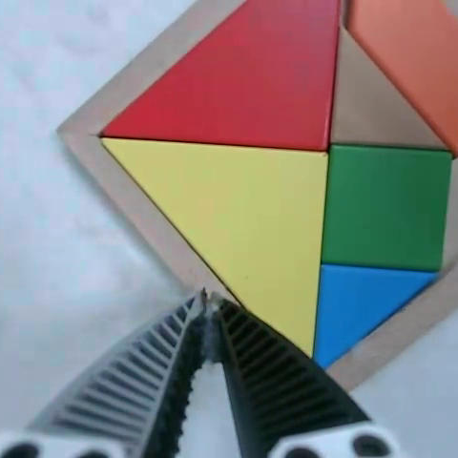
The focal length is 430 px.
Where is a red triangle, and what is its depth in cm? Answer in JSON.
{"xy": [253, 86], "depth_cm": 11.9}
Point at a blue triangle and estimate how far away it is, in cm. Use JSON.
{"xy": [359, 298], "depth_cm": 12.0}
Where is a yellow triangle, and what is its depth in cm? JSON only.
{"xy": [246, 205], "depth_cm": 12.1}
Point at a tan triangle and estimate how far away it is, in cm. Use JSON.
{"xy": [371, 114], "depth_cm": 11.7}
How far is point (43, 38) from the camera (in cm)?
12.9
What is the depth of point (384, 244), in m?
0.12
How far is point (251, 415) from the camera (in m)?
0.09
